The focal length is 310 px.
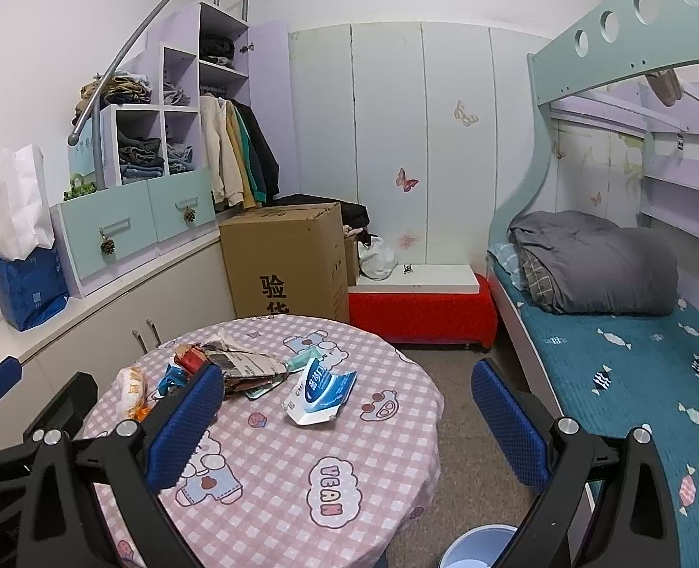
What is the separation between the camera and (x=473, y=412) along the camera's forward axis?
3.894 feet

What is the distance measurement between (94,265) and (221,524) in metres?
0.851

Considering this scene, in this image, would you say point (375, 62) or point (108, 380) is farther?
point (375, 62)

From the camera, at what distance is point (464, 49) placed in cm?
124.1

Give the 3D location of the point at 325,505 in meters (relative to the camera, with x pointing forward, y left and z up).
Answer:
(0.266, 0.025, -0.238)

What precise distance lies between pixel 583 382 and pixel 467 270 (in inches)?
40.80

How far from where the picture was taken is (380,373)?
1.547 ft

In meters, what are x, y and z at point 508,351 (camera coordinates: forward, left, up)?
(1.528, -0.887, -0.380)

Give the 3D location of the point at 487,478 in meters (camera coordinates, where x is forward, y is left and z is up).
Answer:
(0.868, -0.502, -0.711)

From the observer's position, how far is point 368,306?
1569mm

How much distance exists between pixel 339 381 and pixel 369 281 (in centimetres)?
117.2

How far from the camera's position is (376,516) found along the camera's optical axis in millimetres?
250

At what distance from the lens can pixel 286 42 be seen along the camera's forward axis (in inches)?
52.74

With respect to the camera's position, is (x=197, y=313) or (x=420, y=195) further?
(x=420, y=195)

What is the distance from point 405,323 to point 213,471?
1.354 meters

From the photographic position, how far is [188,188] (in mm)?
1093

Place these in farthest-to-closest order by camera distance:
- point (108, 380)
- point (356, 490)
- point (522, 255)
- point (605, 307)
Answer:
1. point (522, 255)
2. point (605, 307)
3. point (108, 380)
4. point (356, 490)

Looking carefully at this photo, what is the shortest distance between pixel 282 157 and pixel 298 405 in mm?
1552

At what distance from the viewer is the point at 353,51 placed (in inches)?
53.85

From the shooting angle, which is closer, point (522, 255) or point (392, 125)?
point (522, 255)

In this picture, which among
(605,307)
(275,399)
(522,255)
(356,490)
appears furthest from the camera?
(522,255)

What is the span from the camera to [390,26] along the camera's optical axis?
1264 mm

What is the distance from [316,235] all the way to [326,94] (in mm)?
985
